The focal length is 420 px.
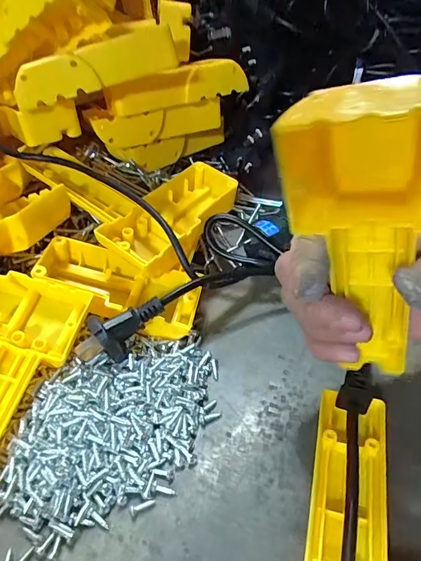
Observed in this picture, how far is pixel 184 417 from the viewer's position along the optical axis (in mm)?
248

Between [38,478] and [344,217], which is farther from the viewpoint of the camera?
[38,478]

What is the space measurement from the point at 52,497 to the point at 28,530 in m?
0.02

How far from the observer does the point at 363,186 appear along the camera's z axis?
169 mm

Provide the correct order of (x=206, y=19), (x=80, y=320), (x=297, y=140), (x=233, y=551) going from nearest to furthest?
1. (x=297, y=140)
2. (x=233, y=551)
3. (x=80, y=320)
4. (x=206, y=19)

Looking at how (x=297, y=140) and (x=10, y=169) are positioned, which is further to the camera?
(x=10, y=169)

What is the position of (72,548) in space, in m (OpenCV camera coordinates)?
(-0.070, 0.136, 0.210)

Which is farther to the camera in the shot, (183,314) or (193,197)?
(193,197)

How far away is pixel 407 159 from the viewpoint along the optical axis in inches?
6.07

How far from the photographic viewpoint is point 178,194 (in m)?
0.34

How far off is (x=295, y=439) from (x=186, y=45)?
31.9 cm

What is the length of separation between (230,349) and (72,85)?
0.698ft

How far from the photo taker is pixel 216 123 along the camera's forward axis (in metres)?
0.38

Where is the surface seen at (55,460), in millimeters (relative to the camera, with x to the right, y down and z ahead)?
(-85, 98, 227)

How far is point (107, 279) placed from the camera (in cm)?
31.0

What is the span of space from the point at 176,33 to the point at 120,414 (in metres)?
0.30

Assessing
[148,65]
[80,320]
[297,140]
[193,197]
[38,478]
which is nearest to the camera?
[297,140]

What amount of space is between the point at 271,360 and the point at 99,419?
0.12m

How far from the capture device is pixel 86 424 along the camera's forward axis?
0.768ft

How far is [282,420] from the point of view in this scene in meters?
0.25

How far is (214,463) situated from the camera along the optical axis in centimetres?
23.4

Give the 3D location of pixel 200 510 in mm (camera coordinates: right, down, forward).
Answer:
(-5, 120, 217)

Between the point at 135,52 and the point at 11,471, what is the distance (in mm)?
276
